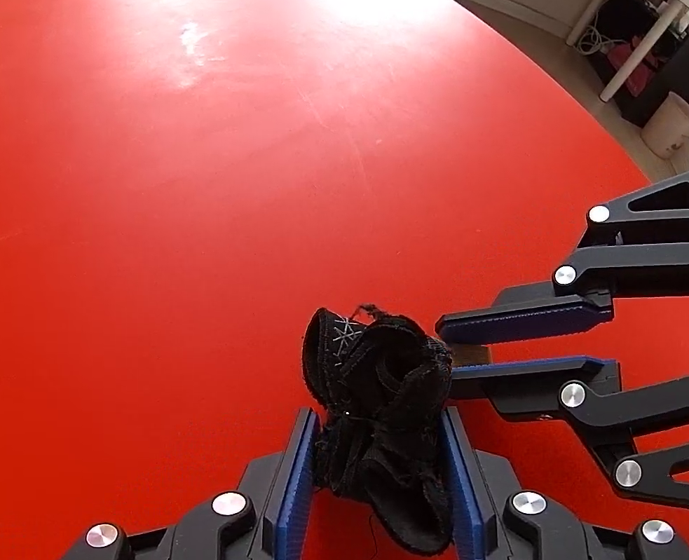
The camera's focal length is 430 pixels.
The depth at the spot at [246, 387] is 13.1 cm.
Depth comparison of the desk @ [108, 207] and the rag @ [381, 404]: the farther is the desk.
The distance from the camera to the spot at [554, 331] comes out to 13.0 cm.
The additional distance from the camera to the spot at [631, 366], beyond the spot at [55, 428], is 5.7 cm.
